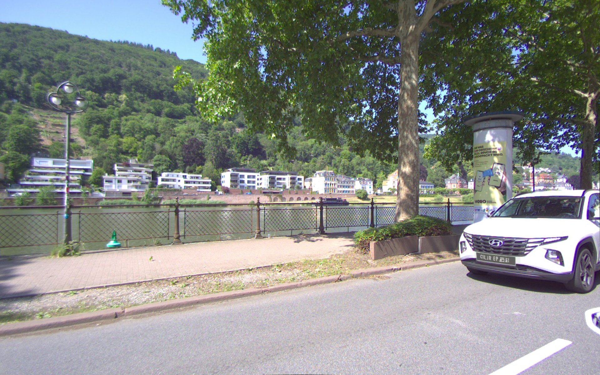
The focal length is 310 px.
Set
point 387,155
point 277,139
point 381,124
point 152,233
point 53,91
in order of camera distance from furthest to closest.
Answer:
point 381,124
point 387,155
point 277,139
point 152,233
point 53,91

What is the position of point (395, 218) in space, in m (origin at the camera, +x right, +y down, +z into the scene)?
(2.73, 0.81, 9.02)

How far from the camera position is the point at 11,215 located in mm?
7043

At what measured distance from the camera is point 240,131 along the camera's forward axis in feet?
31.5

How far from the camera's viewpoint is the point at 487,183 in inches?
426

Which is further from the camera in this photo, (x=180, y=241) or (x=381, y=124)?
(x=381, y=124)

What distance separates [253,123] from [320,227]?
432 centimetres

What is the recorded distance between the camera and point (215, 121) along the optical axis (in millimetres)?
7819

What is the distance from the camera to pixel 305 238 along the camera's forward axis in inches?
387

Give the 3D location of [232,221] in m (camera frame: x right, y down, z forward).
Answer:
(-2.21, 0.96, 9.72)

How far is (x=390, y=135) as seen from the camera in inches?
599

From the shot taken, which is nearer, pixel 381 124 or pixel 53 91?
pixel 53 91

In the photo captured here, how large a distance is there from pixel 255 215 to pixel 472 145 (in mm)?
8274

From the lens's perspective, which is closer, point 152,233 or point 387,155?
point 152,233

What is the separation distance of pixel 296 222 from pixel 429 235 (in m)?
4.69

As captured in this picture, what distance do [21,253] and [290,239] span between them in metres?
6.52

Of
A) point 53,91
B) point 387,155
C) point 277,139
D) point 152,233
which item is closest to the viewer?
point 53,91

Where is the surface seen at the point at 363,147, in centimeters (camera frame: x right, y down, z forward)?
(337, -222, 1697)

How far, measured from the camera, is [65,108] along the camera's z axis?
7246mm

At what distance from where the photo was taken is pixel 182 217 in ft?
29.1

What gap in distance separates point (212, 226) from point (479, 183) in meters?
9.33

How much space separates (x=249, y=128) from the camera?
9.55 meters

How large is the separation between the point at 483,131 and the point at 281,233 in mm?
7952
